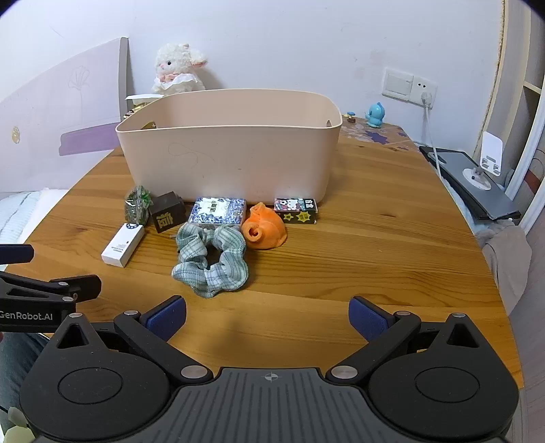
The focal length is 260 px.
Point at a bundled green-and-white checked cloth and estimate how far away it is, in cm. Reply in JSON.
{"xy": [228, 274], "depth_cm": 22.4}
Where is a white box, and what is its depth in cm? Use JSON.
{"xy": [122, 246], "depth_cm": 25.6}
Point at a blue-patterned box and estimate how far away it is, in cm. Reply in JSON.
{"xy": [211, 213], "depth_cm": 28.8}
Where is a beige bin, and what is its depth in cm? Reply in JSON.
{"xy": [254, 145], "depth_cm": 25.3}
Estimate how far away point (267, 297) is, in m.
0.235
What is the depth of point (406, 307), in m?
0.225
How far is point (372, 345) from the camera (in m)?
0.069
